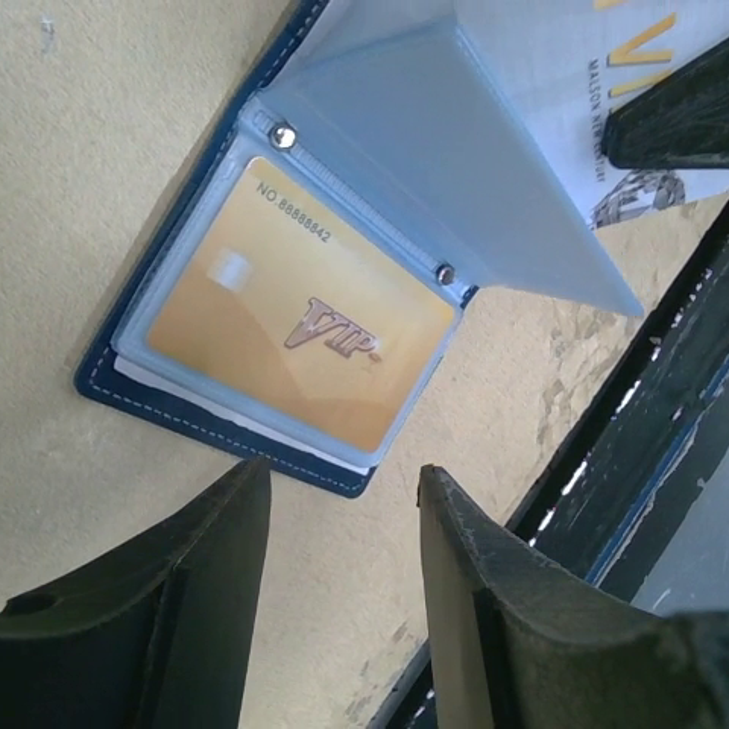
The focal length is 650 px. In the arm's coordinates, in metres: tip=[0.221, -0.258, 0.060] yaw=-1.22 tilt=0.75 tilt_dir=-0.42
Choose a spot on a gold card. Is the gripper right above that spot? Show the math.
Gold card: at (298, 318)
Where the gripper would land: (262, 412)
Offset right in the picture ≈ 0.010 m
Offset up in the picture ≈ 0.027 m
Picture right, in the arm's axes = (cos(yaw), sin(yaw)) = (cos(-1.22), sin(-1.22)) = (0.344, -0.939)
Picture up, in the arm's axes = (-sin(yaw), cos(yaw)) = (0.939, 0.344)
Move = offset right × picture right + offset up × picture up = 0.010 × (0.344, -0.939) + 0.027 × (0.939, 0.344) = (0.029, 0.000) m
Target = tip + move = (0.221, -0.258) + (0.029, 0.000) = (0.250, -0.258) m
Length of the move = √(0.029² + 0.000²) = 0.029 m
Lined up (within 0.02 m)? 0.029 ≥ 0.02, so no
